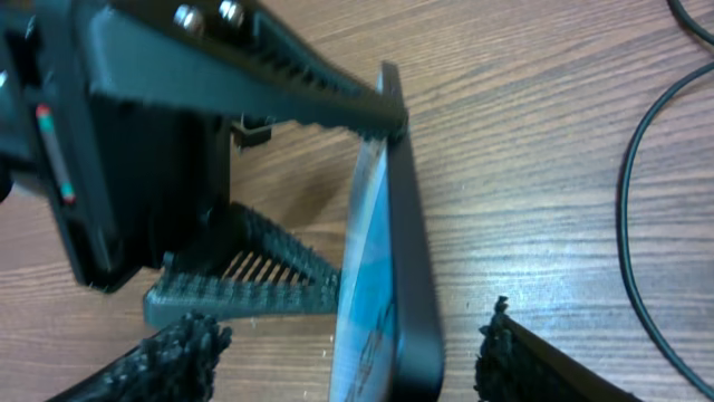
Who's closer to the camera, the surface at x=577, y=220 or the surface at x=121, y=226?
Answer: the surface at x=121, y=226
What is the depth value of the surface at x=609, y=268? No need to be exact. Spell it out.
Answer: eight inches
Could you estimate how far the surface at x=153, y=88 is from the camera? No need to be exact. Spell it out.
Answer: three inches
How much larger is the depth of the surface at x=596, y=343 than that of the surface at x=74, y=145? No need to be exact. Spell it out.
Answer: four inches
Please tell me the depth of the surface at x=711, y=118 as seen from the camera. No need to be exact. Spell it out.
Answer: nine inches
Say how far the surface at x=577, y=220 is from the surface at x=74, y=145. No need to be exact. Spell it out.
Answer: ten inches
